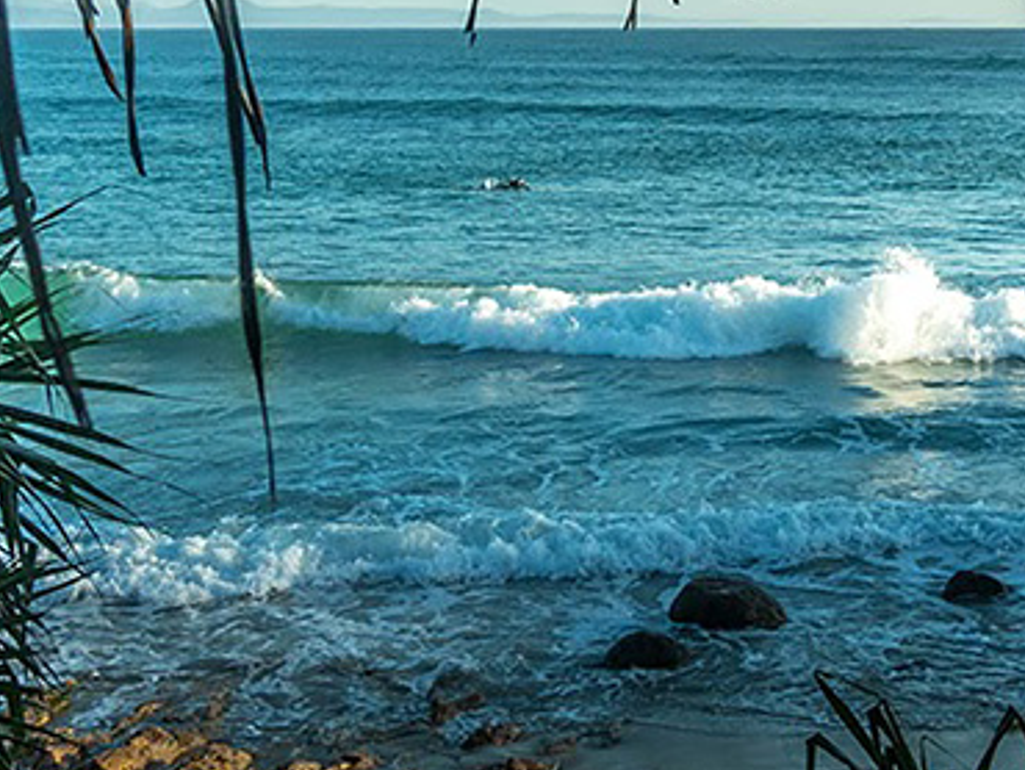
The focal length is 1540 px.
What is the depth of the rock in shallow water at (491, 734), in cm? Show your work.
Endpoints: (463, 740), (521, 733)
Physical span ≈ 25.3 cm
Apparent span = √((521 - 463)² + (740 - 733)²) = 58 px
Depth = focal length · physical span / apparent span = 1540 · 25.3 / 58 = 671.8 cm
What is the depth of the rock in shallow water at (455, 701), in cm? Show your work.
Endpoints: (425, 708), (480, 683)
Physical span ≈ 28.3 cm
Apparent span = √((480 - 425)² + (708 - 683)²) = 60 px
Depth = focal length · physical span / apparent span = 1540 · 28.3 / 60 = 726.4 cm
